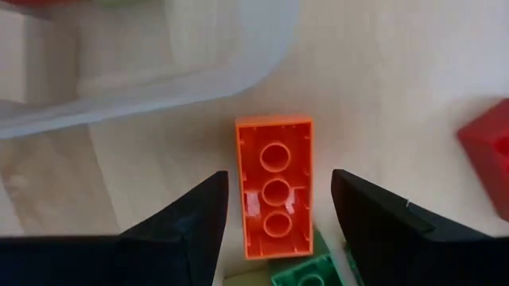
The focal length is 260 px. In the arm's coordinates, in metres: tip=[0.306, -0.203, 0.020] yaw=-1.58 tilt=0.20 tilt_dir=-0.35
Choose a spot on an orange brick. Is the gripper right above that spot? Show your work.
Orange brick: at (273, 188)
Spot straight below the gripper: (277, 184)
Error right in the image ≈ -0.001 m
Error up in the image ≈ -0.003 m
Image right, in the arm's axes = (cos(yaw), sin(yaw)) = (cos(-1.58), sin(-1.58)) = (-0.009, -1.000)
Image up, in the arm's axes = (-sin(yaw), cos(yaw)) = (1.000, -0.009)
Move = error right × image right + error up × image up = -0.001 × (-0.009, -1.000) + (-0.003) × (1.000, -0.009) = (-0.003, 0.001) m
Goal = tip + move = (0.306, -0.203) + (-0.003, 0.001) = (0.303, -0.202) m
Length of the move = √((-0.003)² + 0.001²) = 0.003 m
Lined up (within 0.02 m)? 0.003 < 0.02, so yes
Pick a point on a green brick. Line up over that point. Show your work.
Green brick: at (306, 269)
Spot straight below the gripper: (277, 184)
Error right in the image ≈ 0.016 m
Error up in the image ≈ -0.047 m
Image right, in the arm's axes = (cos(yaw), sin(yaw)) = (cos(-1.58), sin(-1.58)) = (-0.009, -1.000)
Image up, in the arm's axes = (-sin(yaw), cos(yaw)) = (1.000, -0.009)
Move = error right × image right + error up × image up = 0.016 × (-0.009, -1.000) + (-0.047) × (1.000, -0.009) = (-0.047, -0.016) m
Goal = tip + move = (0.306, -0.203) + (-0.047, -0.016) = (0.259, -0.219) m
Length of the move = √((-0.047)² + (-0.016)²) = 0.050 m
Lined up to begin with (within 0.02 m)? 0.050 ≥ 0.02, so no
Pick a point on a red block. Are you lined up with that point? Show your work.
Red block: at (486, 162)
Spot straight below the gripper: (277, 184)
Error right in the image ≈ 0.108 m
Error up in the image ≈ 0.005 m
Image right, in the arm's axes = (cos(yaw), sin(yaw)) = (cos(-1.58), sin(-1.58)) = (-0.009, -1.000)
Image up, in the arm's axes = (-sin(yaw), cos(yaw)) = (1.000, -0.009)
Move = error right × image right + error up × image up = 0.108 × (-0.009, -1.000) + 0.005 × (1.000, -0.009) = (0.004, -0.108) m
Goal = tip + move = (0.306, -0.203) + (0.004, -0.108) = (0.310, -0.311) m
Length of the move = √(0.004² + (-0.108)²) = 0.108 m
Lined up (within 0.02 m)? 0.108 ≥ 0.02, so no
